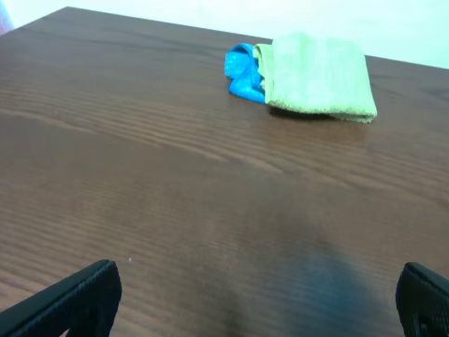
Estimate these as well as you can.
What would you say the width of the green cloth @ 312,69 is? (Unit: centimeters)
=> About 14.5cm.
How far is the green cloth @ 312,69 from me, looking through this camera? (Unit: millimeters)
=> That's 382mm.
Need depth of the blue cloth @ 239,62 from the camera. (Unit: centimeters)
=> 42.7cm or so.
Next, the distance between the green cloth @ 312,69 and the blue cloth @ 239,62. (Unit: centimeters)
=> I get 10.8cm.
